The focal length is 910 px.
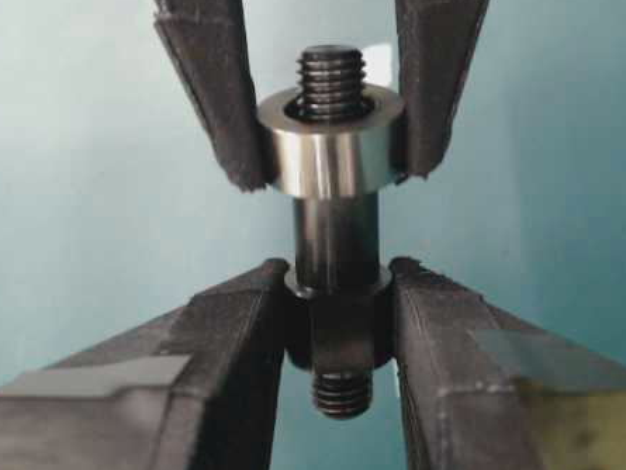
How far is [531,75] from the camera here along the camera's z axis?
27.6cm

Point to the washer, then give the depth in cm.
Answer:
(331, 158), 13.7 cm

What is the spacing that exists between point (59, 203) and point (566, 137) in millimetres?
152

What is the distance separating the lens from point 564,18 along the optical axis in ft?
0.932

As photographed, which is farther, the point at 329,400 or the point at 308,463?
the point at 308,463

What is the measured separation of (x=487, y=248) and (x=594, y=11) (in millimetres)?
89

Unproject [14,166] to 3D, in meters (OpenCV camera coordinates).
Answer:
(-0.092, -0.021, 0.287)

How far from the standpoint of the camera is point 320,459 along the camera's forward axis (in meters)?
0.232

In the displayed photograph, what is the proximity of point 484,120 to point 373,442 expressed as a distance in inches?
4.01

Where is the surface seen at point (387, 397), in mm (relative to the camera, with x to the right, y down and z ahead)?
(19, 42, 236)

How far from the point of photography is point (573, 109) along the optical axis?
10.57 inches

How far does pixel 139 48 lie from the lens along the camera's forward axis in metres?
0.301

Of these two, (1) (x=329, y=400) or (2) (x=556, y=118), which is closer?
(1) (x=329, y=400)

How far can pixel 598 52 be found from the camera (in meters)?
0.276

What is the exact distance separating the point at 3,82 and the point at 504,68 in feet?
0.526

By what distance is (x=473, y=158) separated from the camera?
0.871ft

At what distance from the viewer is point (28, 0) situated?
31.5 cm

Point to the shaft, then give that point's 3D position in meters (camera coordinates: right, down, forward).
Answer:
(336, 255), at (0.004, 0.003, 0.150)
